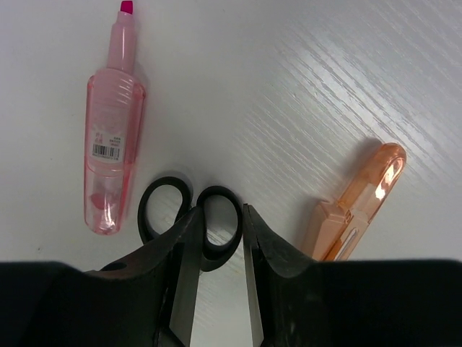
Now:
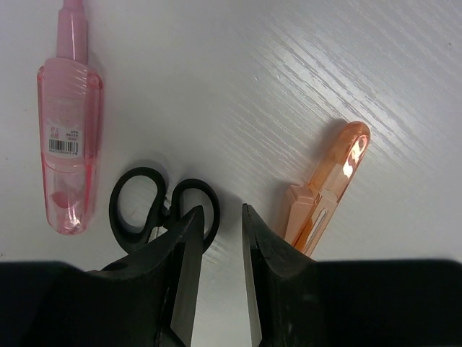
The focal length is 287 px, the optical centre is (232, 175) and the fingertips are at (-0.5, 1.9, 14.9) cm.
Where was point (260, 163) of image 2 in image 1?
[292, 178]
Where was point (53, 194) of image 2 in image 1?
[91, 196]
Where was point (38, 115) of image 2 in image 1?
[85, 121]
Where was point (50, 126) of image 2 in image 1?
[95, 132]
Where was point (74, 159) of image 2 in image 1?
[115, 164]
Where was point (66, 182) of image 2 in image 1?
[104, 185]
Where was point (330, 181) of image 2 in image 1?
[362, 201]
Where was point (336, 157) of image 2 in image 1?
[370, 177]
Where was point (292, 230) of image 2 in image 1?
[321, 247]
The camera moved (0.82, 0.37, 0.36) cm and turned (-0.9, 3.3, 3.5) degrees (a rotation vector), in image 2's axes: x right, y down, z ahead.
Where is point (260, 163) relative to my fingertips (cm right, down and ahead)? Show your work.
In image 1: (292, 178)
Lens distortion: small
Without the rotation = (292, 178) rotated by (0.9, -3.3, -3.5) degrees = (275, 170)
Shift in x = 275 − 260 = 15 px
Pixels from centre = 275 − 232 = 43 px
Depth = (focal length × move right − pixels from centre × move ahead) ÷ shift = (287 × 0.82 − 43 × 0.36) ÷ 15 = (235.34 − 15.48) ÷ 15 = 219.86 ÷ 15 = 14.7 cm
Right of the camera = (x − centre x) × depth ÷ focal length = (260 − 232) × 14.7 ÷ 287 = 1.4 cm
Down from the camera = (y − centre y) × depth ÷ focal length = (163 − 175) × 14.7 ÷ 287 = -0.6 cm
From the fingertips = (right, down, depth) − fingertips = (1.4, -0.6, 14.7) − (-0.5, 1.9, 14.9) = (1.9, -2.5, -0.2) cm
Is that point where the fingertips would close? no
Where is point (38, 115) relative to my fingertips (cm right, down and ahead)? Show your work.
In image 1: (85, 121)
Lens distortion: small
Without the rotation = (85, 121) rotated by (0.9, -3.3, -3.5) degrees = (60, 124)
Shift in x = 60 − 38 = 22 px
Pixels from centre = 60 − 232 = -172 px
Depth = (focal length × move right − pixels from centre × move ahead) ÷ shift = (287 × 0.82 − (-172) × 0.36) ÷ 22 = (235.34 − (-61.92)) ÷ 22 = 297.26 ÷ 22 = 13.5 cm
Right of the camera ≈ -9.3 cm
Down from the camera ≈ -2.9 cm
From the fingertips = (right, down, depth) − fingertips = (-9.3, -2.9, 13.5) − (-0.5, 1.9, 14.9) = (-8.8, -4.8, -1.4) cm
Is that point where the fingertips would close? no
